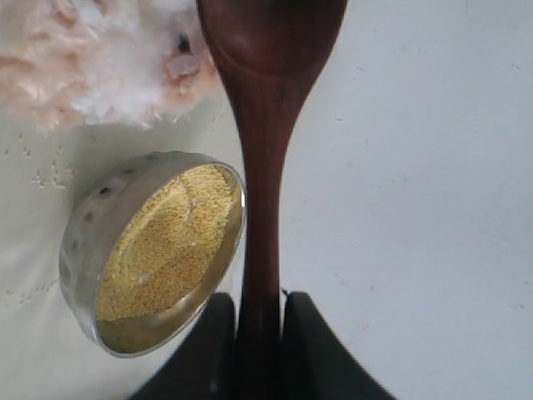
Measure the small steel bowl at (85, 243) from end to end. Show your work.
True size: about 12.4 cm
Opposite edges: (89, 336), (203, 155)
Apparent size = sqrt((203 - 89)^2 + (336 - 155)^2) = 214 px
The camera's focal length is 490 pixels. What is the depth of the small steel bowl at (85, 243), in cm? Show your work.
Depth = focal length * true size / apparent size = 490 * 12.4 / 214 = 28.4 cm
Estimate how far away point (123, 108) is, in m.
0.157
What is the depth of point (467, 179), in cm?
44.0
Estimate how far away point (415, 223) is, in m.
0.462
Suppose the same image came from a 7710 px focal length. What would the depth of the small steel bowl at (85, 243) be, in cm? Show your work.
Depth = focal length * true size / apparent size = 7710 * 12.4 / 214 = 446.7 cm
